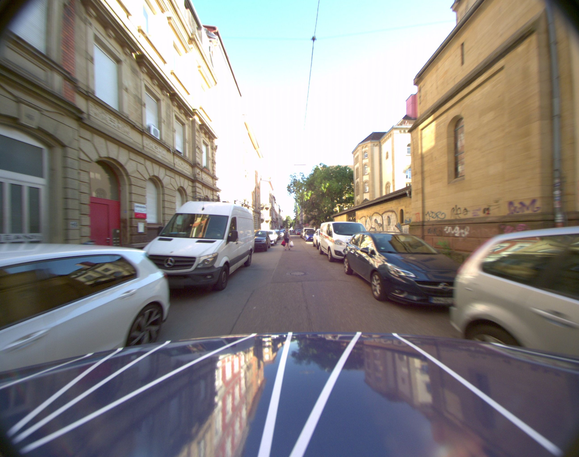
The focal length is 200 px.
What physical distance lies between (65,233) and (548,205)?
1216 cm

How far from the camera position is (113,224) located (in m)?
7.05

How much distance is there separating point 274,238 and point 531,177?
17.0 meters

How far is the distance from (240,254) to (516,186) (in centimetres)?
833

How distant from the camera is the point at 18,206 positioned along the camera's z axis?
179 inches

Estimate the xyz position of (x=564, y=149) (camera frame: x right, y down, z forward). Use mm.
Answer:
(6576, -1961, 4885)

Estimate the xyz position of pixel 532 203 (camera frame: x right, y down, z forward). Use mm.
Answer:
(6202, -709, 5209)

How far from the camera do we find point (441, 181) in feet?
27.8

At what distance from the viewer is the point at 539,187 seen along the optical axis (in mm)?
5054

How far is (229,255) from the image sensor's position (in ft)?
19.6

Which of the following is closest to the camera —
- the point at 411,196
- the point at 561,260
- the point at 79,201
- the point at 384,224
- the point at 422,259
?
the point at 561,260

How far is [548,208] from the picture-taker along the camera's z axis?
502 centimetres

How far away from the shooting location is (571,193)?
188 inches

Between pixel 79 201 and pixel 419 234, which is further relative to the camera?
pixel 419 234

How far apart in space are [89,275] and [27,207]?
5001mm

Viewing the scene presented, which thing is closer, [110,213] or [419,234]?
[110,213]

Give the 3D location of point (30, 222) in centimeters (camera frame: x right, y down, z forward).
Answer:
(-643, -20, 502)

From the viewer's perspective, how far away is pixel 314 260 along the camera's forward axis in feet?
35.0

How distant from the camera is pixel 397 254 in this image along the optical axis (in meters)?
5.75

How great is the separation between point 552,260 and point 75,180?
29.3 ft

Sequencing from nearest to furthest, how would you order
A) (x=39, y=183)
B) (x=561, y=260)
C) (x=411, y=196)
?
(x=561, y=260) < (x=39, y=183) < (x=411, y=196)

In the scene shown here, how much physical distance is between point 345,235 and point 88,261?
846 centimetres

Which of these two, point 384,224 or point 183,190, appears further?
point 384,224
